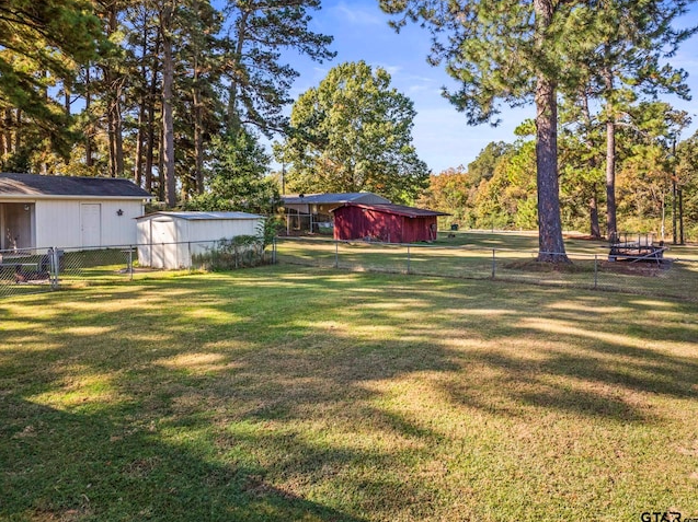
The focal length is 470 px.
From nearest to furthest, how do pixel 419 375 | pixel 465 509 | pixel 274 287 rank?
pixel 465 509
pixel 419 375
pixel 274 287

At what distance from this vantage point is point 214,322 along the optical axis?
26.1 feet

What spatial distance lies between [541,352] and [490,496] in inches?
138

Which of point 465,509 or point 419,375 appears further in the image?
point 419,375

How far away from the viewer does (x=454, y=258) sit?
19.8m

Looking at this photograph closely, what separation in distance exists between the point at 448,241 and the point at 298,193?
19103 millimetres

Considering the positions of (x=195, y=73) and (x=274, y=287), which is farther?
(x=195, y=73)

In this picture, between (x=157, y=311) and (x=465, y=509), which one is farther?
(x=157, y=311)

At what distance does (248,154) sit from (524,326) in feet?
65.4

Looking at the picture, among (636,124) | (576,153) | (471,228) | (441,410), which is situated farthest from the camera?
(471,228)

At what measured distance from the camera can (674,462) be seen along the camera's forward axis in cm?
358

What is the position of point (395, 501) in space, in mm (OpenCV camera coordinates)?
(306, 1603, 3098)

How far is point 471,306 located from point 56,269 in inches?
382

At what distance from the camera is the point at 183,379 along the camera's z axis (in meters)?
5.31

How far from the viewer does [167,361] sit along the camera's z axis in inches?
233

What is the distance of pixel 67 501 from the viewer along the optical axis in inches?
122

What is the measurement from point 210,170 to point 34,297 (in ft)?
62.5

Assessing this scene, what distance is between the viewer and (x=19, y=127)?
16.2 metres

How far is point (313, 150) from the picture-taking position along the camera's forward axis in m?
40.9

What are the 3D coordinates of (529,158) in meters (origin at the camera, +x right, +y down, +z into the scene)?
(14.90, -8.49, 38.43)

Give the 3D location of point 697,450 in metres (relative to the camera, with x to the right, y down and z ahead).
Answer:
(2.82, 1.53, 3.77)

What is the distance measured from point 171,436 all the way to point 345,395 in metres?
1.71

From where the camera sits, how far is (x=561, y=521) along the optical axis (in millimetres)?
2926
